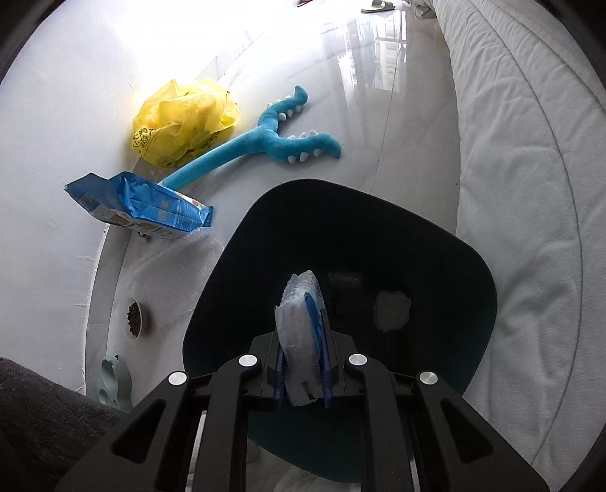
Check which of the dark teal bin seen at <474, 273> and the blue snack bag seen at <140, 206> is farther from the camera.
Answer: The blue snack bag.
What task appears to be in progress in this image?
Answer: Putting trash into a bin
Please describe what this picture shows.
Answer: A gripper holds a crumpled, whitish piece of material with some blue on it above a dark open container, with a yellow plastic bag, a blue packet and a forked teal object lying on a glossy pale floor beside white quilted fabric.
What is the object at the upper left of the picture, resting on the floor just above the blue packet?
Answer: It is a crumpled yellow plastic bag.
